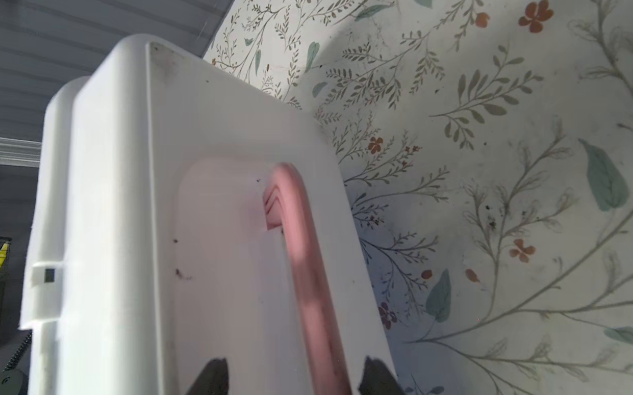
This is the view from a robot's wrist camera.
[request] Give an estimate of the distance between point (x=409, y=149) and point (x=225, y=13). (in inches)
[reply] 17.9 in
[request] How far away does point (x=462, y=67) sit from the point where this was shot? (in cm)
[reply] 23.1 cm
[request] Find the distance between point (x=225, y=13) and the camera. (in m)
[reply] 0.560 m
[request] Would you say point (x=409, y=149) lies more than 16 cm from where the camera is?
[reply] yes
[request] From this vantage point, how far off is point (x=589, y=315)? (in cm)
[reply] 17.7 cm
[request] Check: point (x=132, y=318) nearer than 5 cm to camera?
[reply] no
